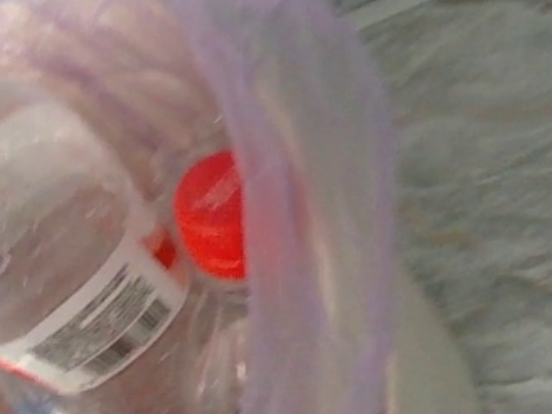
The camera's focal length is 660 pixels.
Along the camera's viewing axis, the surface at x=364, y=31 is fifty-three centimetres out.
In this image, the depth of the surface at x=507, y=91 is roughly forty-six centimetres.
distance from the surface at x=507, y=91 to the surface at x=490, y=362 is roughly eighteen centimetres
